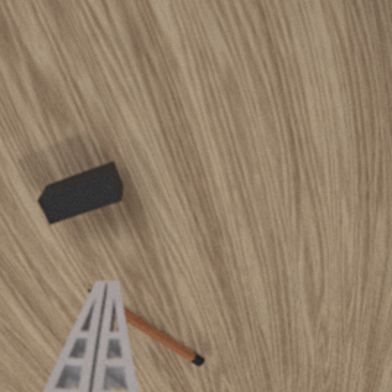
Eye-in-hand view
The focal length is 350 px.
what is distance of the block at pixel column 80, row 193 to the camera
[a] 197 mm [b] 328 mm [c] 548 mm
a
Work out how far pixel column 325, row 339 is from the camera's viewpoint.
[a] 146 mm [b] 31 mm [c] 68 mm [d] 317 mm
d
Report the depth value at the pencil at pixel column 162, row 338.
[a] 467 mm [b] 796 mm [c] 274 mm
c
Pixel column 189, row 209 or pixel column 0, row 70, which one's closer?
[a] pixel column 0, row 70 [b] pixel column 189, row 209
a
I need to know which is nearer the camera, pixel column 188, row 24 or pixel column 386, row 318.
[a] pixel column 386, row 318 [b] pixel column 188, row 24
b
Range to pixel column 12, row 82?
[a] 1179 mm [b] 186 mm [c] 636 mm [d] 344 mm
b
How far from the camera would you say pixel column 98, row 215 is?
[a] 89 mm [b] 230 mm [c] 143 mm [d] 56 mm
b
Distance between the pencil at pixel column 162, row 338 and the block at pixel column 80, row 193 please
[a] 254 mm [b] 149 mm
b
